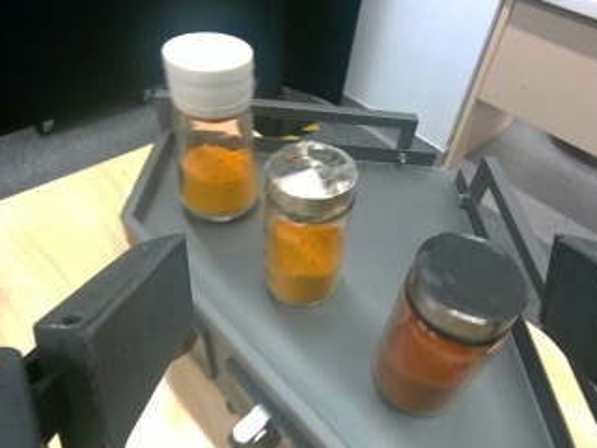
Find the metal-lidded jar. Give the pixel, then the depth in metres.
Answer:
(308, 224), 0.250 metres

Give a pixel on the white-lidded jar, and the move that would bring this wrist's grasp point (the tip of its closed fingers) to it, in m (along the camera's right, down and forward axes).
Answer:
(209,127), offset (-0.080, -0.075, 0.182)

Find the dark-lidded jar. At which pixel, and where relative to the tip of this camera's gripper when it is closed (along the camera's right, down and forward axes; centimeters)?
(448,323), offset (5.4, 4.1, 7.7)

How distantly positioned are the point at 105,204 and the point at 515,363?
496mm

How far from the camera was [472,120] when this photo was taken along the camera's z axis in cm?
185.7

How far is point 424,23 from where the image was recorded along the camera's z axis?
176.6 centimetres

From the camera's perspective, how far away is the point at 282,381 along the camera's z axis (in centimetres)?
24.1

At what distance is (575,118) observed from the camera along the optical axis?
1418 mm

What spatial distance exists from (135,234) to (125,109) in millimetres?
1655

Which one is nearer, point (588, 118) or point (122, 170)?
point (122, 170)

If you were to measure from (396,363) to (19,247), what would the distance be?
1.486 feet

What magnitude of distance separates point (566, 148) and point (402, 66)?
3.311 ft

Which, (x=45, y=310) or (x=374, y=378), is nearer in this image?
(x=374, y=378)

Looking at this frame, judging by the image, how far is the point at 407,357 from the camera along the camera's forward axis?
0.718ft

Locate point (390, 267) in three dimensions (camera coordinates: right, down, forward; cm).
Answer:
(7.7, 3.7, 33.5)

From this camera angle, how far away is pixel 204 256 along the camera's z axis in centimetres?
32.9

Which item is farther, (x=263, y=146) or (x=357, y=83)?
(x=357, y=83)

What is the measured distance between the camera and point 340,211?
0.827 feet

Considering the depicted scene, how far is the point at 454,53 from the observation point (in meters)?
1.720

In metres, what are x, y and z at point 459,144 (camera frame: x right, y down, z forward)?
(0.789, -0.388, 1.926)
